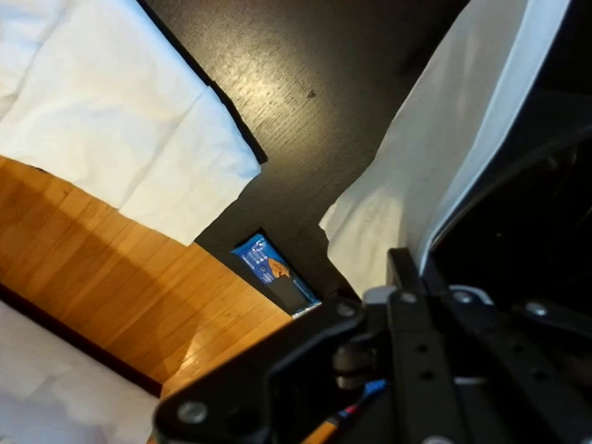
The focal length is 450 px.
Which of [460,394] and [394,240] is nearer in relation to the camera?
[460,394]

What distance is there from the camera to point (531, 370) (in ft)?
0.285

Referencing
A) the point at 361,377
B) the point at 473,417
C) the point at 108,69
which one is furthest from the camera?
the point at 108,69

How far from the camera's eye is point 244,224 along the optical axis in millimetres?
577

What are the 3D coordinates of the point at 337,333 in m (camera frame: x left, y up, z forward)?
(-0.010, -0.028, 0.111)

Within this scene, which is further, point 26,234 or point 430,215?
point 26,234

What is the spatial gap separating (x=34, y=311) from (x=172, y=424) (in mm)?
1913

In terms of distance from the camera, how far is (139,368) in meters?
1.896

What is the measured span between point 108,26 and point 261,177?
21.4 centimetres

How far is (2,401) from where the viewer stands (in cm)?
144.4

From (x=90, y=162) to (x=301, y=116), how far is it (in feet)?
0.802

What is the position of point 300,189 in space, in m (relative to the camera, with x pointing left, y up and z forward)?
(-0.005, 0.040, 0.544)

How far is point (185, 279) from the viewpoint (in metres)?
1.615

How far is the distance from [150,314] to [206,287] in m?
0.266

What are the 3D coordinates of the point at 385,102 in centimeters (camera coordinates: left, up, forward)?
(-9.6, 12.7, 47.7)

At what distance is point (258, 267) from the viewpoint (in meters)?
0.596

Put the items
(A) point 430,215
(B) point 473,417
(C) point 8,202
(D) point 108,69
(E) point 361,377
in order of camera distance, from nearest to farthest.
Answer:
1. (B) point 473,417
2. (E) point 361,377
3. (A) point 430,215
4. (D) point 108,69
5. (C) point 8,202

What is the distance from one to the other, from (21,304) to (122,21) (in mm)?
1586

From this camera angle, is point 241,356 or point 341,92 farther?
point 341,92

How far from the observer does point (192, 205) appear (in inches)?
20.80

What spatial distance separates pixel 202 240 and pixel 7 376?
1285 mm

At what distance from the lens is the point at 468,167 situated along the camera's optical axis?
14.1 centimetres

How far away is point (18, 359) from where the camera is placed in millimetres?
1560
